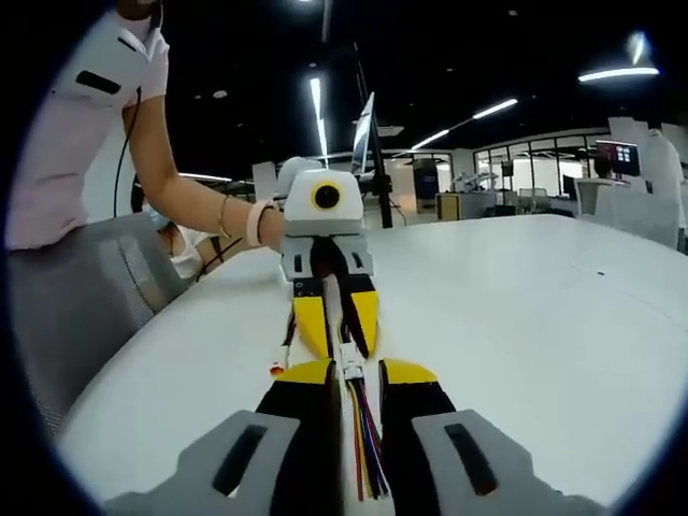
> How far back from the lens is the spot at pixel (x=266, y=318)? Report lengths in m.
0.210 metres.
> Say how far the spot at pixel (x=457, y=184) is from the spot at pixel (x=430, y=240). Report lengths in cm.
536.8 centimetres.
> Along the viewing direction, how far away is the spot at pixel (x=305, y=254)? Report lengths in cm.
20.5 centimetres.
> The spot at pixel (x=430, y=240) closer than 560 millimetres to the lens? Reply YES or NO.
YES.
